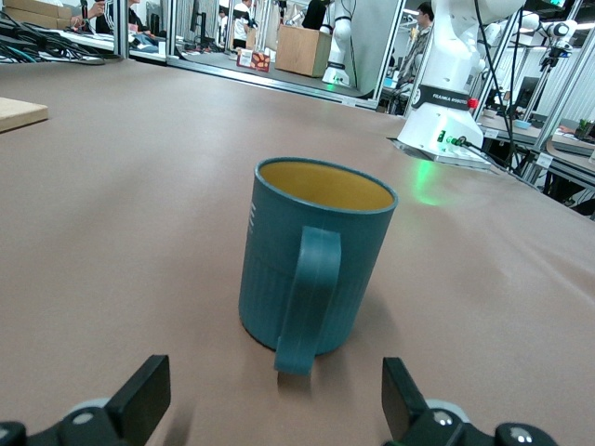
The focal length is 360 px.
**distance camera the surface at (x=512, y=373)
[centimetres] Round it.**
23cm

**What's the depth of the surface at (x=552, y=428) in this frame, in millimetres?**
194mm

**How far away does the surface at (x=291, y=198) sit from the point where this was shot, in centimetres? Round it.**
17cm

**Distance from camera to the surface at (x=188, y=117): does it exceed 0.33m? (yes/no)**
yes

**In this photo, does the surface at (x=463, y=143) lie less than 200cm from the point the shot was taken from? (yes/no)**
yes

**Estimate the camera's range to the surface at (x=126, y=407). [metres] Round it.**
0.11m

